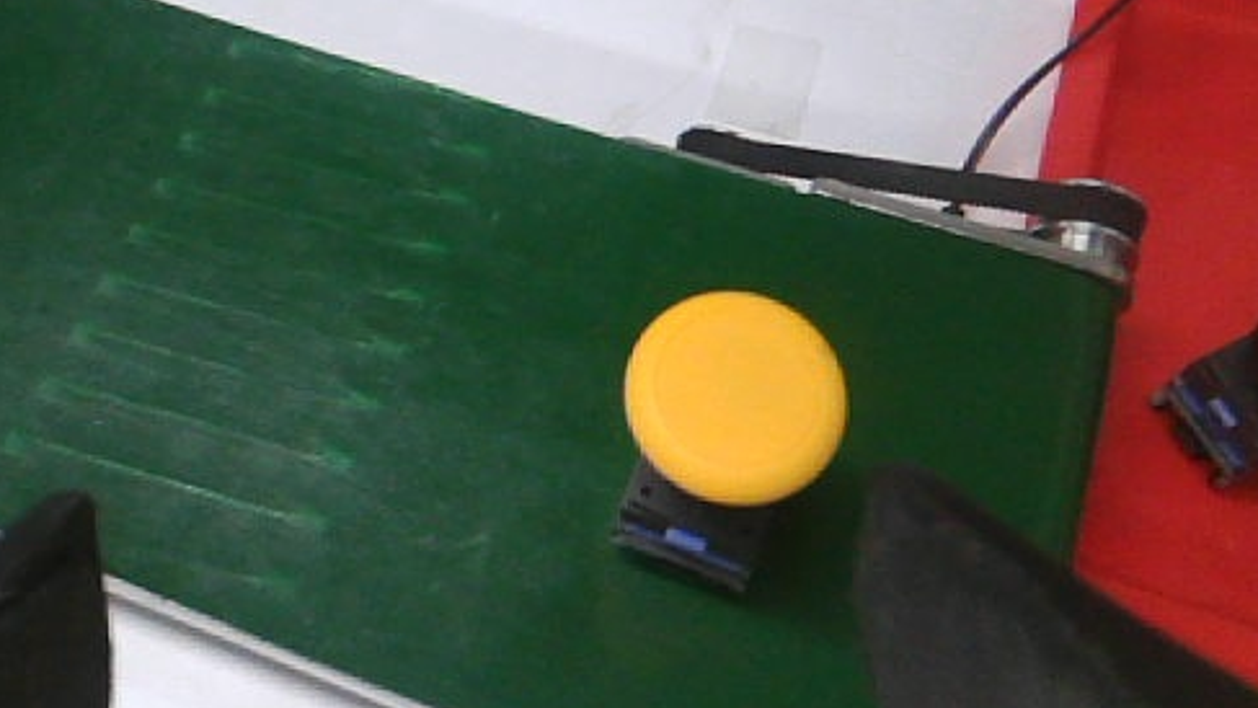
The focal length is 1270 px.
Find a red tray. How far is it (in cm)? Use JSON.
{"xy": [1184, 104], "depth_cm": 40.1}
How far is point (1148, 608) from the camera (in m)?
0.306
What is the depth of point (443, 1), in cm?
44.1
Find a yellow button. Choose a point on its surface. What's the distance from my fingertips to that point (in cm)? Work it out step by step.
Where the fingertips would meet: at (504, 580), depth ≈ 11.7 cm
Yellow button: at (734, 391), depth ≈ 23.4 cm
Forward = object depth − fingertip depth = 23.4 − 11.7 = 11.7 cm
Right of the fingertips ≈ 4.5 cm
Down from the fingertips ≈ -0.2 cm
Straight-line distance = √(forward² + right² + down²) = √(11.7² + 4.5² + (-0.2)²) = 12.5 cm
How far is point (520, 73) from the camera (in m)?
0.425
